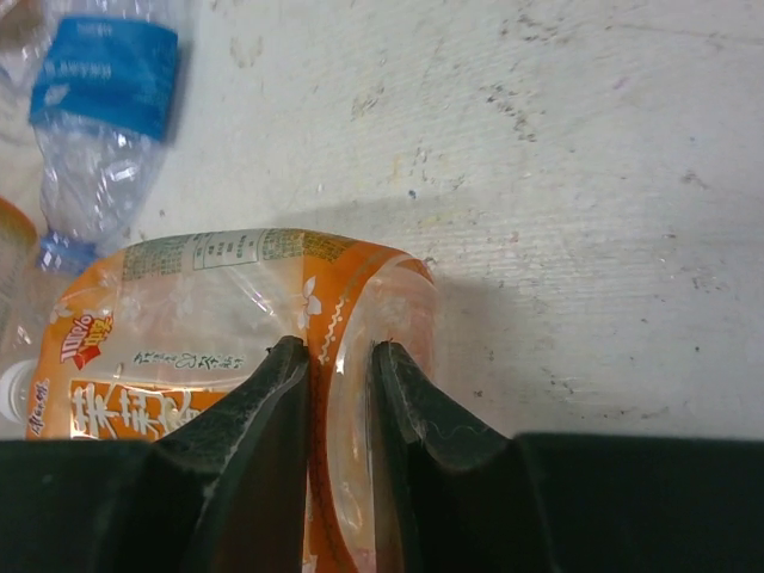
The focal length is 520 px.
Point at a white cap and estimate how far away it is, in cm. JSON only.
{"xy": [16, 379], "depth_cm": 29.0}
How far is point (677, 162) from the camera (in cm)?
17.1
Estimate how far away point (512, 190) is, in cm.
19.9
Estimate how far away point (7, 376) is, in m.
0.287
